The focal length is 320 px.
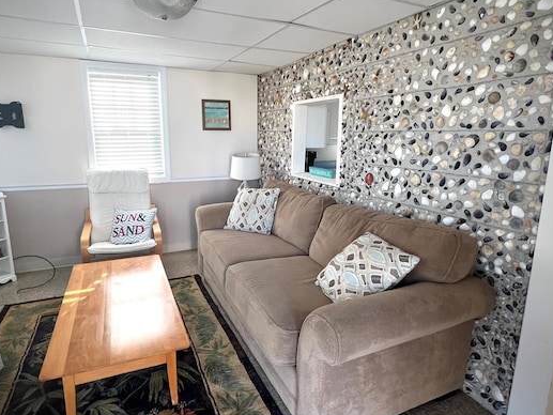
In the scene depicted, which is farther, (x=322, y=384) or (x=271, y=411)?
(x=271, y=411)

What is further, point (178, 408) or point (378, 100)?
point (378, 100)

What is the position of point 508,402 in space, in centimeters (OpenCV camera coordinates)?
(116, 98, 171)

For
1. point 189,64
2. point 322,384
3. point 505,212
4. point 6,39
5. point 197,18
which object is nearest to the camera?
point 322,384

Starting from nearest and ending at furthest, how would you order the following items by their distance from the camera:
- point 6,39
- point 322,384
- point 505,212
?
point 322,384 → point 505,212 → point 6,39

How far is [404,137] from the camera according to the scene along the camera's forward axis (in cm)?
218

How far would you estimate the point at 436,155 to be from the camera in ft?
6.52

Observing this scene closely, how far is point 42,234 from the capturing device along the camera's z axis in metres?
3.27

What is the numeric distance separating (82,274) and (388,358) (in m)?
2.10

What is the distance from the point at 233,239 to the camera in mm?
2798

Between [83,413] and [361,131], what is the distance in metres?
2.50

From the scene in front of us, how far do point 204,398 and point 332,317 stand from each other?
3.13 feet

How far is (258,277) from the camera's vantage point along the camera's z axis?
2061mm

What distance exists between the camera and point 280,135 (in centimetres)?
369

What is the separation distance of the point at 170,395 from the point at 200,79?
3.23 meters

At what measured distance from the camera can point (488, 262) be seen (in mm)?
1767

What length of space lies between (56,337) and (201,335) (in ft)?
3.14

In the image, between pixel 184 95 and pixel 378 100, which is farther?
pixel 184 95

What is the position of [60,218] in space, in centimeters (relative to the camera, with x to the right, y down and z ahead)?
(-231, 12, 333)

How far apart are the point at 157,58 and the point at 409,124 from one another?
244 centimetres

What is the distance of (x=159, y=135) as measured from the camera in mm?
3696

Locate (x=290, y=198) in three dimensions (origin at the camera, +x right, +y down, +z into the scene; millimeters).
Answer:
(121, -85, 2988)

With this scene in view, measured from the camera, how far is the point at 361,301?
1491 millimetres
